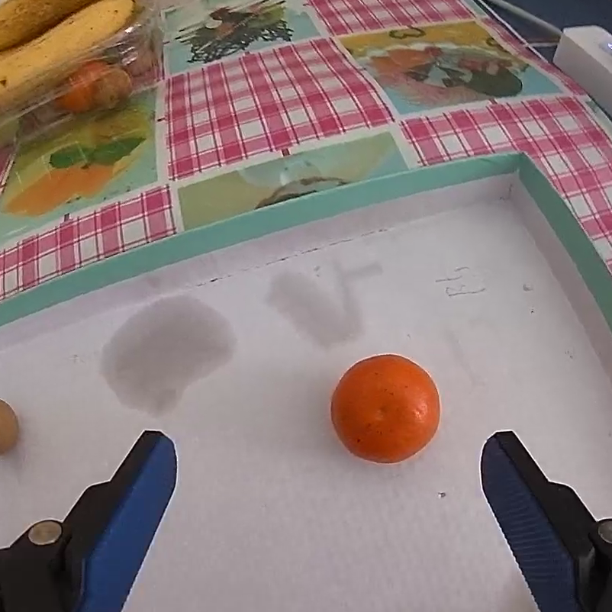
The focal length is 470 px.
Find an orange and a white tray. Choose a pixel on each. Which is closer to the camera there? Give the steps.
Orange: at (385, 407), depth ≈ 14.1 cm
White tray: at (571, 232), depth ≈ 17.1 cm
Depths: 14.1 < 17.1
Closer: orange
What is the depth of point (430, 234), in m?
0.202
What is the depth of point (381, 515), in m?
0.151
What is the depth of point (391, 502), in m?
0.153
